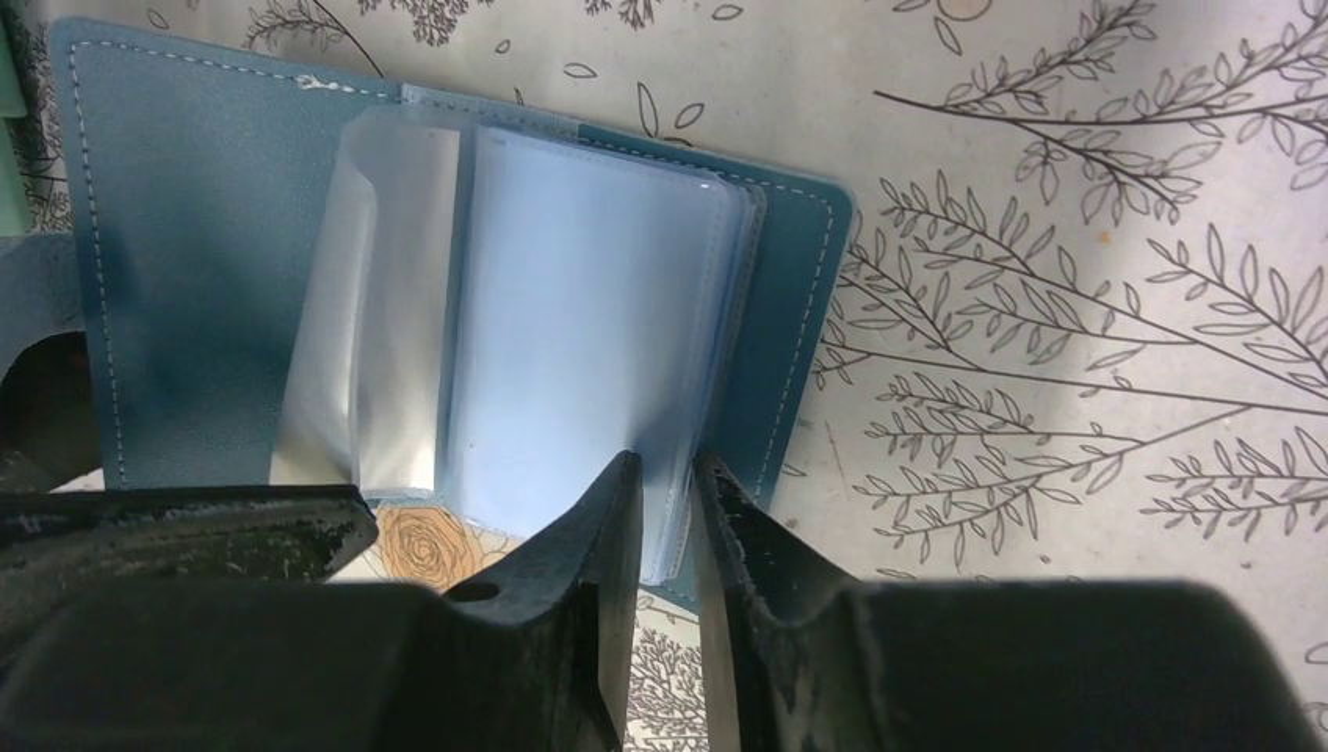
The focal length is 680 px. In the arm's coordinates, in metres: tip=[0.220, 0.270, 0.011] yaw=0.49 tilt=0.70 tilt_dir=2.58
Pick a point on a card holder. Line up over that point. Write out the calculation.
Card holder: pixel (204, 235)
Where the gripper would land: (666, 466)
Gap right in the picture ≈ -0.089 m
Gap up in the picture ≈ 0.051 m
Picture right, in the arm's axes = (cos(yaw), sin(yaw)) = (cos(0.49), sin(0.49)) = (0.882, 0.471)
Picture up, in the arm's axes = (-sin(yaw), cos(yaw)) = (-0.471, 0.882)
Move = gap right * picture right + gap up * picture up = -0.089 * (0.882, 0.471) + 0.051 * (-0.471, 0.882) = (-0.103, 0.003) m
Target = tip + move = (0.220, 0.270) + (-0.103, 0.003) = (0.117, 0.273) m
Length of the move = sqrt((-0.103)^2 + 0.003^2) = 0.103 m
Lined up to begin with (within 0.02 m)? 0.103 >= 0.02, so no
